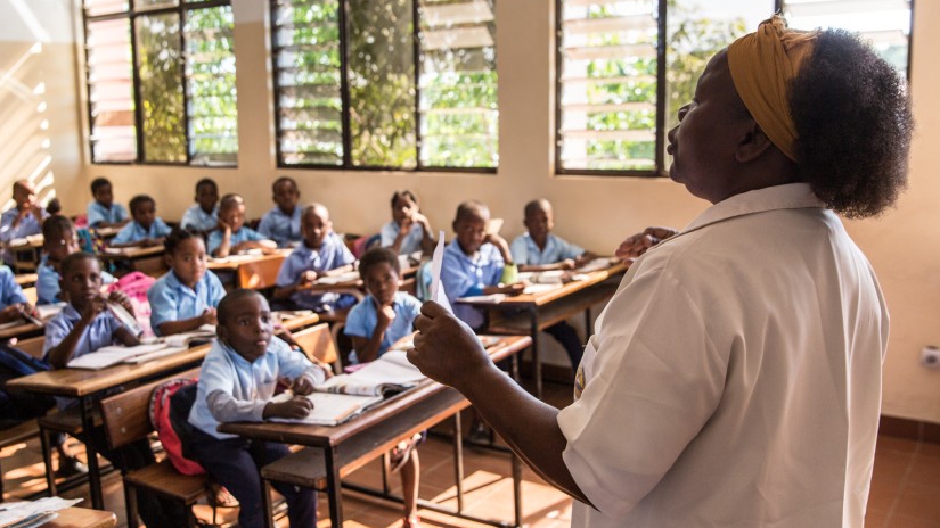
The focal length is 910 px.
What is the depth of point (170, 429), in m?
2.924
